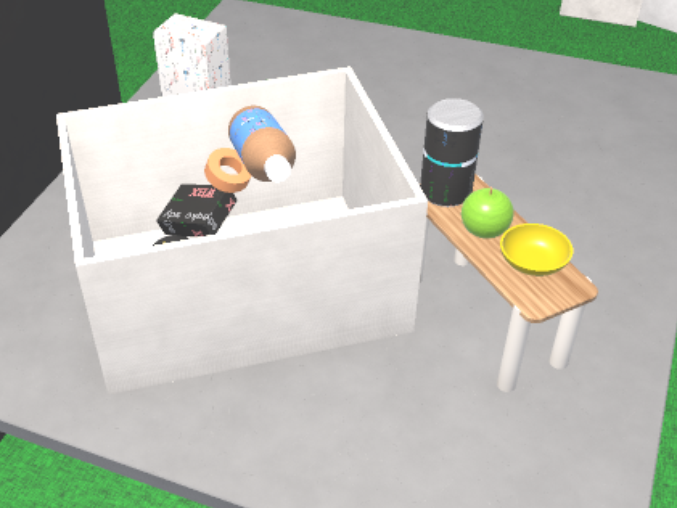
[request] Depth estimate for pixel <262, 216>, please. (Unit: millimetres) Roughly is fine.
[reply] 1368 mm
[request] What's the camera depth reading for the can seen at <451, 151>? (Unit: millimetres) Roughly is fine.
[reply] 1109 mm
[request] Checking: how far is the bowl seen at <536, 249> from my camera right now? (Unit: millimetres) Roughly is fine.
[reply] 1108 mm
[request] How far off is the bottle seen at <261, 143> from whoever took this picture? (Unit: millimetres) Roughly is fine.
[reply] 1121 mm
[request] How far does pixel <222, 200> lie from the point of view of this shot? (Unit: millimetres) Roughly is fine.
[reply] 1216 mm
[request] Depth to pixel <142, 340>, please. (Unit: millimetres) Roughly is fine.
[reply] 1071 mm
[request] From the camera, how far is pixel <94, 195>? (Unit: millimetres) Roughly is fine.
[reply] 1268 mm
